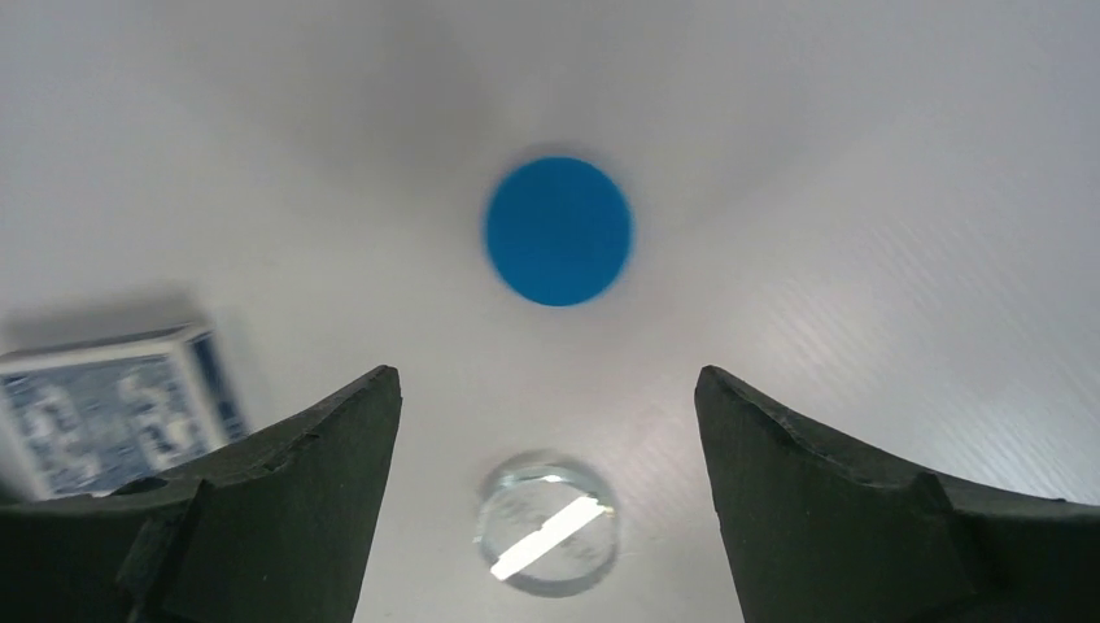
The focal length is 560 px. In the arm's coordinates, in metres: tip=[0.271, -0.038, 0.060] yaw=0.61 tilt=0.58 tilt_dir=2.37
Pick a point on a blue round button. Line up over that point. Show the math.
Blue round button: pixel (558, 232)
Where the gripper would land: (566, 312)
Error right in the picture ≈ -0.002 m
Error up in the picture ≈ 0.028 m
Picture right, in the arm's axes = (cos(yaw), sin(yaw)) = (cos(0.61), sin(0.61)) = (0.820, 0.573)
Picture up, in the arm's axes = (-sin(yaw), cos(yaw)) = (-0.573, 0.820)
Move = error right · picture right + error up · picture up = -0.002 · (0.820, 0.573) + 0.028 · (-0.573, 0.820) = (-0.018, 0.022) m
New position = tip + move = (0.271, -0.038) + (-0.018, 0.022) = (0.253, -0.016) m
Distance to move = √((-0.018)² + 0.022²) = 0.028 m
Lined up already (within 0.02 m)? 0.028 ≥ 0.02, so no
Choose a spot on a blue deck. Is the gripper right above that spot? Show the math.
Blue deck: pixel (110, 409)
Where the gripper would land: (566, 312)
Error right in the picture ≈ -0.172 m
Error up in the picture ≈ -0.041 m
Picture right, in the arm's axes = (cos(yaw), sin(yaw)) = (cos(0.61), sin(0.61)) = (0.820, 0.573)
Picture up, in the arm's axes = (-sin(yaw), cos(yaw)) = (-0.573, 0.820)
Move = error right · picture right + error up · picture up = -0.172 · (0.820, 0.573) + (-0.041) · (-0.573, 0.820) = (-0.118, -0.132) m
New position = tip + move = (0.271, -0.038) + (-0.118, -0.132) = (0.153, -0.170) m
Distance to move = √((-0.118)² + (-0.132)²) = 0.177 m
Lined up (within 0.02 m)? 0.177 ≥ 0.02, so no
